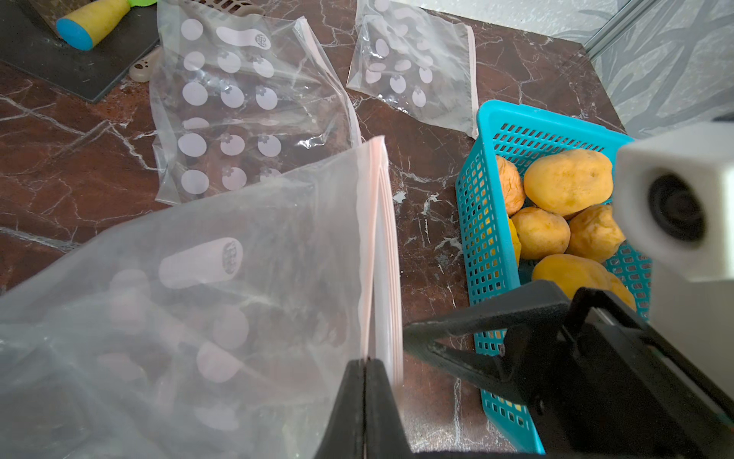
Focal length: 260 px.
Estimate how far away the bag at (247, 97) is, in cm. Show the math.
Physical size ≈ 22.1 cm
Edges: (151, 103), (345, 92)
Size in the image = √((345 - 151)² + (103 - 92)²) = 194 px
Distance = focal length · physical size / size in the image = 260 · 22.1 / 194 = 29.6 cm
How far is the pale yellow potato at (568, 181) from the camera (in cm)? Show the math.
Physical size ≈ 6.7 cm
Edges: (561, 152), (576, 211)
Size in the image = √((576 - 561)² + (211 - 152)²) = 61 px
Distance = focal length · physical size / size in the image = 260 · 6.7 / 61 = 28.6 cm
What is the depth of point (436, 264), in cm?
32.3
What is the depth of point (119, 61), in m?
0.289
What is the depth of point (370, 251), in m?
0.100
